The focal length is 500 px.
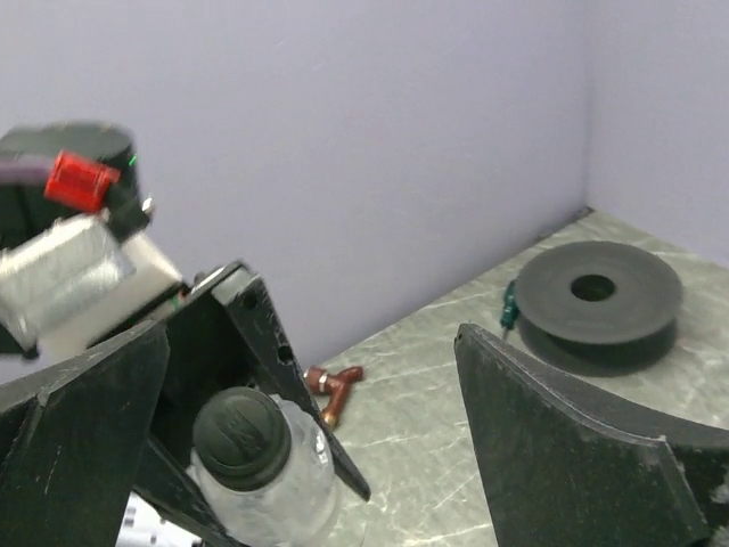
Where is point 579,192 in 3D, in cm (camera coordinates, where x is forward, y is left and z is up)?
(91.2, -38.2, 14.6)

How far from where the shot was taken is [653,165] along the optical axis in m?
0.774

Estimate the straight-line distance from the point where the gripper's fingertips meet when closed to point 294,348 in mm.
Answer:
647

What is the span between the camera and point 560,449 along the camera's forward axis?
0.272 feet

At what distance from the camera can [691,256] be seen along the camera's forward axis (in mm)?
766

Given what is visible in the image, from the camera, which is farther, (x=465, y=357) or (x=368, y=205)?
(x=368, y=205)

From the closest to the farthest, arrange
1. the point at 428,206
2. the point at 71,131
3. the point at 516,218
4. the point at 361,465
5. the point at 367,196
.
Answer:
the point at 71,131 < the point at 361,465 < the point at 367,196 < the point at 428,206 < the point at 516,218

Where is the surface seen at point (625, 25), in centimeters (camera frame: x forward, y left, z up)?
(70.7, -36.1, 34.4)

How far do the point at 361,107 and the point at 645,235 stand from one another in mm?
514

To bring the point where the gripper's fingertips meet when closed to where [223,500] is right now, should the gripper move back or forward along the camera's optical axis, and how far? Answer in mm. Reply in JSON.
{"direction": "forward", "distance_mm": 23}

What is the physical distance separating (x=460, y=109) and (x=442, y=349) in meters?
0.350

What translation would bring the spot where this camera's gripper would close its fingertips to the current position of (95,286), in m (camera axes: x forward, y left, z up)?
(0.009, 0.072, 0.014)

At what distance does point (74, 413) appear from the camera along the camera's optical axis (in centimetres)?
9.3

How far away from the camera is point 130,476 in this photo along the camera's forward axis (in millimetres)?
119

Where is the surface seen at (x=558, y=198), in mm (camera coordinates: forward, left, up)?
(896, -340, 132)

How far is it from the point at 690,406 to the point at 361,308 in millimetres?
444

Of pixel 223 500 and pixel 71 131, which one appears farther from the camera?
pixel 71 131

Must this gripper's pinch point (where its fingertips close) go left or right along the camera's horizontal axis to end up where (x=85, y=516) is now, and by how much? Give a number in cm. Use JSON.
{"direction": "left", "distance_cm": 4.1}

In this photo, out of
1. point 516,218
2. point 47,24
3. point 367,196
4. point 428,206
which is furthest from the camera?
point 516,218

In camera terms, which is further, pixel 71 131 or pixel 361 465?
pixel 361 465

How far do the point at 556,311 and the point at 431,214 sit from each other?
0.775ft

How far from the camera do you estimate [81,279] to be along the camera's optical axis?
0.509 ft

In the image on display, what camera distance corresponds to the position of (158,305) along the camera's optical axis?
209 mm

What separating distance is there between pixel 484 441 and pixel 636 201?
834mm

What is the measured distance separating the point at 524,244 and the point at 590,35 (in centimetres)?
34.2

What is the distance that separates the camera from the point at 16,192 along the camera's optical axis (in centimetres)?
21.7

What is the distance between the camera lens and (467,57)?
2.261 feet
